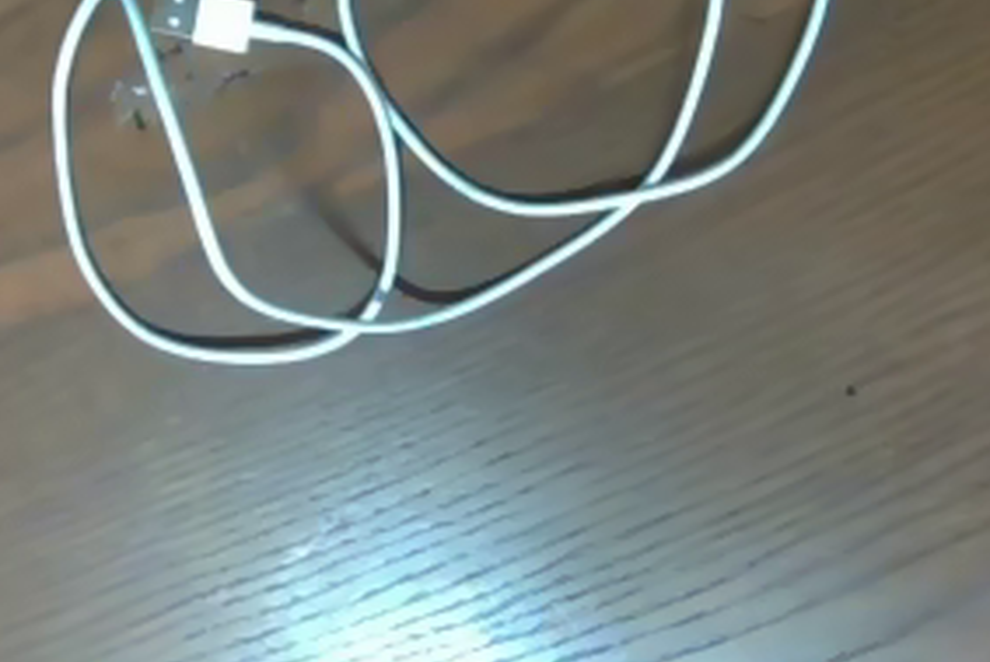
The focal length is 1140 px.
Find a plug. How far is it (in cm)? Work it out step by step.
Location: (201, 12)
Edge pixels: (156, 6), (249, 25)
Size in pixels = sqrt((249 - 156)^2 + (25 - 6)^2) = 95 px
Actual size ≈ 2.5 cm
Depth = focal length * actual size / size in pixels = 1140 * 2.5 / 95 = 30.0 cm
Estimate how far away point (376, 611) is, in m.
0.312
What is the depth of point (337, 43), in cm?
29.0
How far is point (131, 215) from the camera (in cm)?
30.3
